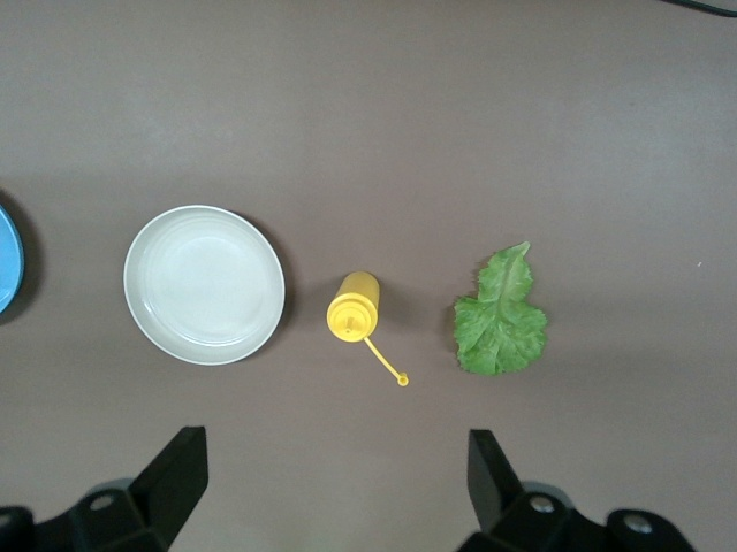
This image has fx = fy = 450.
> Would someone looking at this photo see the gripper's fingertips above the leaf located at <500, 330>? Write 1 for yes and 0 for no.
0.
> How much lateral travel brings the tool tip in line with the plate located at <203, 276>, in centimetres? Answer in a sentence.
I need to move sideways to line up with the plate located at <203, 276>, and the move is 19.5 cm left.
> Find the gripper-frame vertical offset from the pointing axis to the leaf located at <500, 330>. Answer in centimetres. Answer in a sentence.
For the arm to point straight at the leaf located at <500, 330>, its up/down shift in the tool frame is 4.7 cm down.
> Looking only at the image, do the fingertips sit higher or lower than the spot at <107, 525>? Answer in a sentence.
In the image, the fingertips appear higher than the spot at <107, 525>.
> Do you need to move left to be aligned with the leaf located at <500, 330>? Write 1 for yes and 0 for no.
0
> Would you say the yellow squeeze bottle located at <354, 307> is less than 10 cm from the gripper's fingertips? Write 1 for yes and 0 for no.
0
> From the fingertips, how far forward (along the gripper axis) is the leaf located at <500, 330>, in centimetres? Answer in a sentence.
The remaining forward travel before the fingers are even with the leaf located at <500, 330> is 36.9 cm.
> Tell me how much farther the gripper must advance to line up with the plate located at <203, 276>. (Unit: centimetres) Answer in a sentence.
Counting only the direction the gripper points, the plate located at <203, 276> is ahead of the jaw tips by 39.8 cm.
